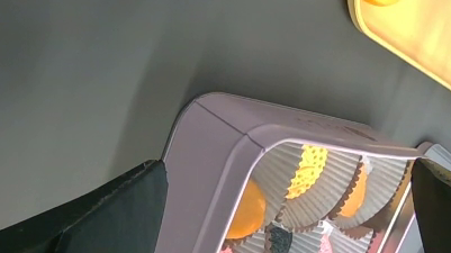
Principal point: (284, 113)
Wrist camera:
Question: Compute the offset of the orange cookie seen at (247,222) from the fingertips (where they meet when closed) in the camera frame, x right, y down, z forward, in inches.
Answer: -0.8, 1.4, 3.0

